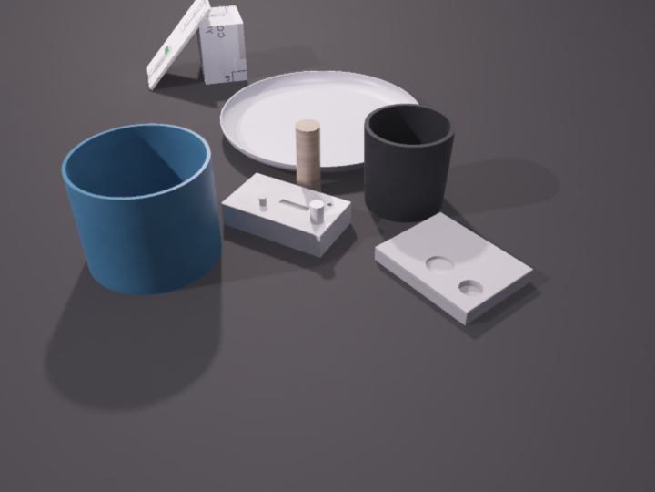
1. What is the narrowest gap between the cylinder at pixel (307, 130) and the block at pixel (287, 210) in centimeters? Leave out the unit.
1.2
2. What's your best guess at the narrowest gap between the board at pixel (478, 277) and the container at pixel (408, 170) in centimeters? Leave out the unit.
1.1
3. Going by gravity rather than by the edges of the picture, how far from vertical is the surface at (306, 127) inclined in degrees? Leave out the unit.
88
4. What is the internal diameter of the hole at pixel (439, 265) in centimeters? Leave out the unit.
2.4
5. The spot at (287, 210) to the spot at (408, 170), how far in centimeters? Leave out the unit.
11.1
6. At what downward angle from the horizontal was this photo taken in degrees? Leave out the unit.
38
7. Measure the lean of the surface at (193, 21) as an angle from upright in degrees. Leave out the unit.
42
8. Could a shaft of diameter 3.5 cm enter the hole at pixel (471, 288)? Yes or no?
No
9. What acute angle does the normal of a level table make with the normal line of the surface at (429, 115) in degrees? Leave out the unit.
88
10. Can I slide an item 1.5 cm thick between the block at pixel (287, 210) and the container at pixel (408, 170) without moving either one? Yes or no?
Yes
